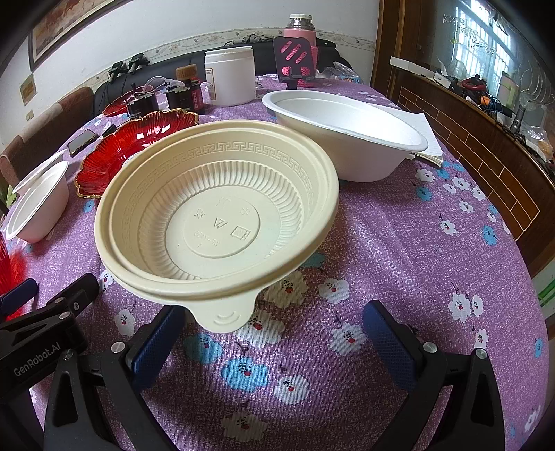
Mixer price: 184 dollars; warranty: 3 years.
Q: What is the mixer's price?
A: 184 dollars
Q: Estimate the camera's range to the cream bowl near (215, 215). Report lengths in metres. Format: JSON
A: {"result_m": 0.154}
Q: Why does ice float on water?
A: Ice floats because it is less dense than liquid water.
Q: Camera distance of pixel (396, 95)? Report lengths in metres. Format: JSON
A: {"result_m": 0.895}
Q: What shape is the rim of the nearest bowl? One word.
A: Oval
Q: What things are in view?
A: There are several bowls, a white tub, a pink bottle, small jars and a floral cloth on a table, with black gripper fingers in front.
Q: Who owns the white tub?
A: Can't tell from the photo.
